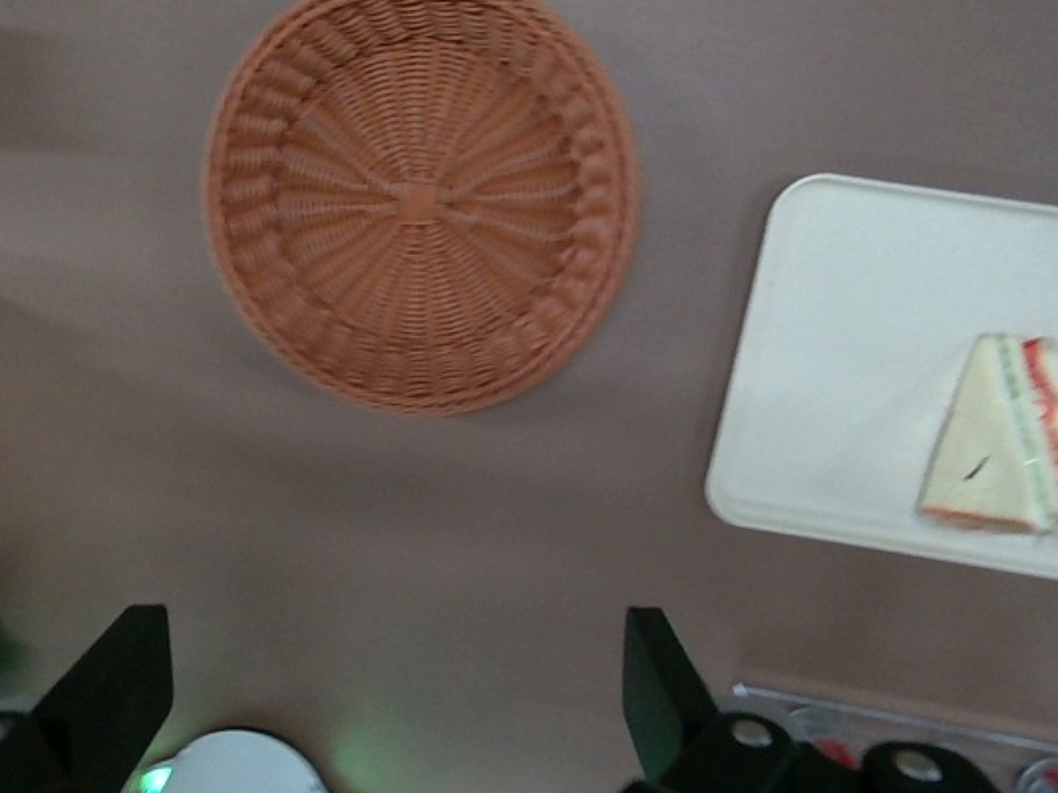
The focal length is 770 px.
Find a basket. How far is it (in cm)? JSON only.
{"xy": [422, 189], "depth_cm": 54.9}
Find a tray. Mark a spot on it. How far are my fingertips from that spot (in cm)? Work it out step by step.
Where the fingertips would meet: at (403, 617), depth ≈ 16.3 cm
Tray: at (832, 362), depth ≈ 56.2 cm
Forward = object depth − fingertip depth = 56.2 − 16.3 = 39.9 cm
Right of the fingertips ≈ 28.4 cm
Down from the fingertips ≈ -5.8 cm
Distance = √(forward² + right² + down²) = √(39.9² + 28.4² + (-5.8)²) = 49.3 cm
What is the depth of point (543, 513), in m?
0.616
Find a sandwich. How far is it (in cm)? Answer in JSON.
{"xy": [1009, 438], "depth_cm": 56.1}
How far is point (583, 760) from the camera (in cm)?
66.8
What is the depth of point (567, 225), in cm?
54.5
